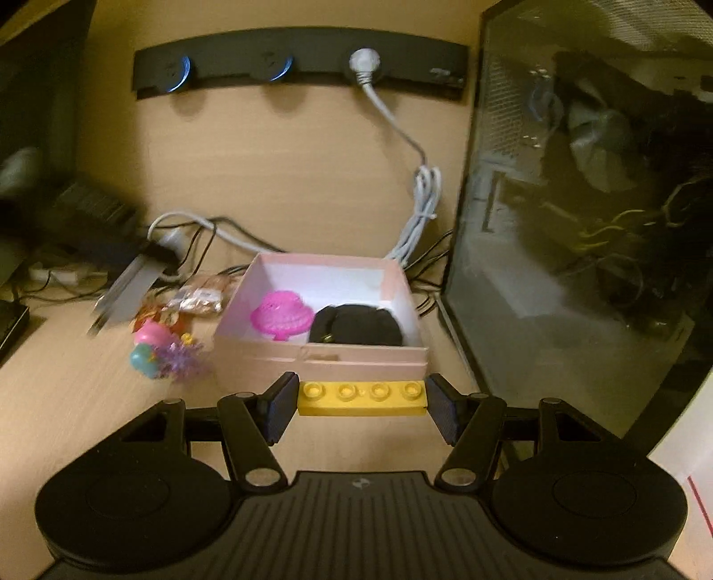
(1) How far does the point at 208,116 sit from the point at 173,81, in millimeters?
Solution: About 80 mm, straight-line.
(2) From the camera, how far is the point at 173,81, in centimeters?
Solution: Maybe 33.6 cm.
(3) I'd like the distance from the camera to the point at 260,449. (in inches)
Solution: 2.6 in, roughly.
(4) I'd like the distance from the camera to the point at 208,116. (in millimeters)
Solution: The point at 208,116 sits about 388 mm away.
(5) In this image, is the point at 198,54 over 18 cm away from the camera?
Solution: yes
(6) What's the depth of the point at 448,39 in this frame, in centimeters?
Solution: Its depth is about 35.2 cm.
